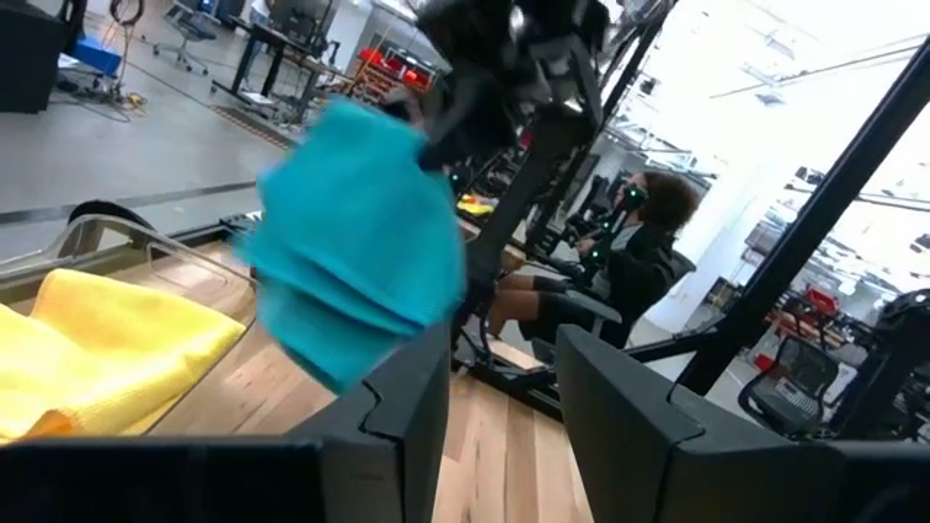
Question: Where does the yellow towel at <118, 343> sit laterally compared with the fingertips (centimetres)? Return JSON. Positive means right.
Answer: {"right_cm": -26.8}

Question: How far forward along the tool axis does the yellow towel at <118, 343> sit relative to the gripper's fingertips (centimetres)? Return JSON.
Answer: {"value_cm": 20.5}

